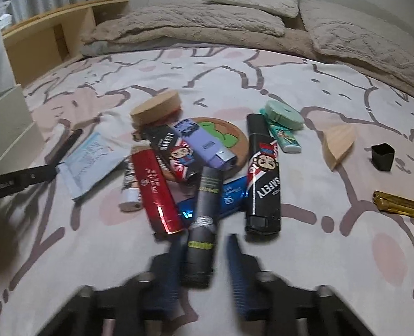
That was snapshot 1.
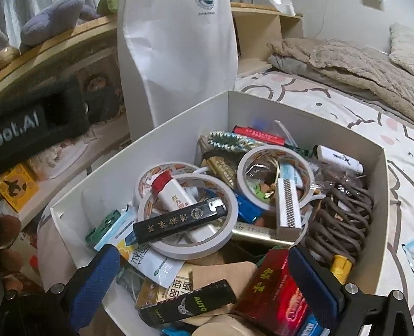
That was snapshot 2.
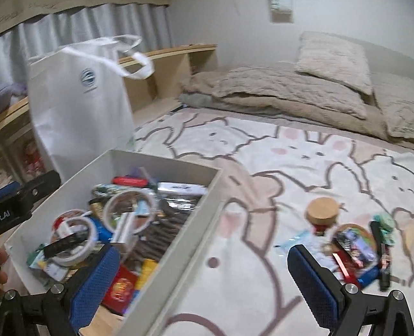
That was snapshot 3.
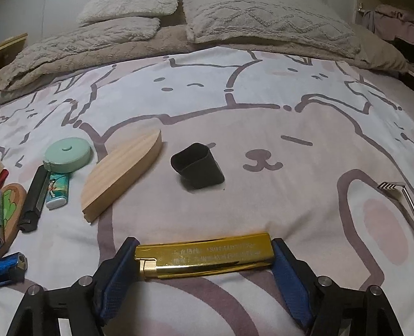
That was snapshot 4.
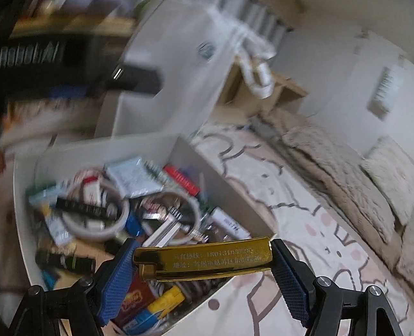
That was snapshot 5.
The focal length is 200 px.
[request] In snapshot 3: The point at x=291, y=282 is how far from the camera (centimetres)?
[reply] The depth is 23.7 cm.
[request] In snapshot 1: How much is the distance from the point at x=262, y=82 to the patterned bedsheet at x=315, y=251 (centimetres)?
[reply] Straight line: 28.6 cm.
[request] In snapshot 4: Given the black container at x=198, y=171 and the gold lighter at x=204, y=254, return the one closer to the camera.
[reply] That would be the gold lighter.
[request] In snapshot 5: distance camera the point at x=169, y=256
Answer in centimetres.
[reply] It's about 9.7 cm away.
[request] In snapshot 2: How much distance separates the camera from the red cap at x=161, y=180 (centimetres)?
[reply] About 18.6 cm from the camera.
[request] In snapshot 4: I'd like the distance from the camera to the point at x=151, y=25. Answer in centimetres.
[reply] The camera is 51.2 cm from the point at x=151, y=25.
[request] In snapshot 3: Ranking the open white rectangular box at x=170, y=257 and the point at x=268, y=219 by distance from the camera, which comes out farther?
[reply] The farther one is the point at x=268, y=219.
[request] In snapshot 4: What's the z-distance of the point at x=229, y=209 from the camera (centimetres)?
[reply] The point at x=229, y=209 sits about 12.6 cm away.
